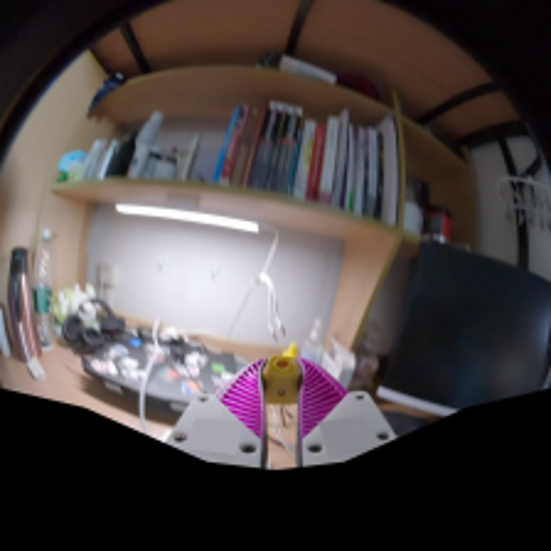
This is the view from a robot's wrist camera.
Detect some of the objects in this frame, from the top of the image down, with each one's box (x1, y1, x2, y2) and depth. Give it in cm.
book: [248, 101, 280, 189]; 40.8 cm
book: [241, 103, 268, 187]; 39.9 cm
book: [214, 106, 241, 182]; 39.7 cm
book: [219, 106, 251, 184]; 39.8 cm
book: [231, 106, 261, 187]; 41.1 cm
book: [273, 106, 303, 194]; 41.0 cm
book: [332, 108, 349, 207]; 40.0 cm
book: [320, 116, 339, 204]; 39.1 cm
book: [293, 118, 317, 199]; 43.3 cm
book: [342, 123, 357, 212]; 43.1 cm
book: [307, 125, 327, 202]; 43.2 cm
book: [354, 125, 367, 216]; 43.6 cm
book: [177, 133, 199, 182]; 37.1 cm
clear plastic bottle: [300, 317, 325, 364]; 54.8 cm

